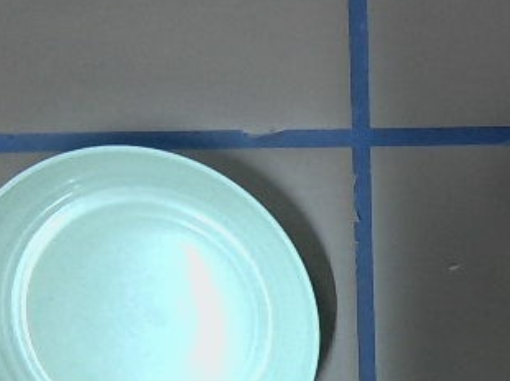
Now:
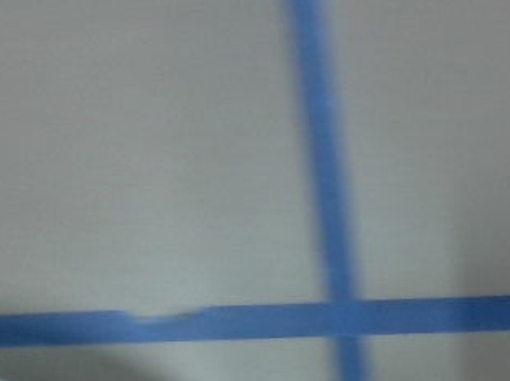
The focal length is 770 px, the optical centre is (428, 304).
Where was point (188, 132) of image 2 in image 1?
[326, 37]
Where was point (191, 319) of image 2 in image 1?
[321, 135]
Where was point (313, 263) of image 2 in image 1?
[386, 108]
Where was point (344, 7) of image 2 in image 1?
out of view
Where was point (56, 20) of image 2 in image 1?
out of view
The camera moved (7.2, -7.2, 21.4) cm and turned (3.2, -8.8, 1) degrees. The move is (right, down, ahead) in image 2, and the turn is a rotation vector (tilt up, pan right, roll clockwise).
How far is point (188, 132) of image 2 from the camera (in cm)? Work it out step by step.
Match in image 1: (326, 37)
Lens distortion: small
Without the rotation = (326, 37) rotated by (-3.2, 8.8, -1) degrees = (441, 87)
Parallax in x = 441 − 188 = 253 px
Pixels from centre = 441 − 428 = 13 px
Depth = (focal length × move right − pixels from centre × move ahead) ÷ parallax = (770 × 7.2 − 13 × 21.4) ÷ 253 = (5544 − 278.2) ÷ 253 = 5265.8 ÷ 253 = 20.8 cm
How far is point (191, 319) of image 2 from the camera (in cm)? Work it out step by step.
Match in image 1: (321, 135)
Lens distortion: small
Without the rotation = (321, 135) rotated by (-3.2, 8.8, -1) degrees = (438, 182)
Parallax in x = 438 − 191 = 247 px
Pixels from centre = 438 − 428 = 10 px
Depth = (focal length × move right − pixels from centre × move ahead) ÷ parallax = (770 × 7.2 − 10 × 21.4) ÷ 247 = (5544 − 214) ÷ 247 = 5330 ÷ 247 = 21.6 cm
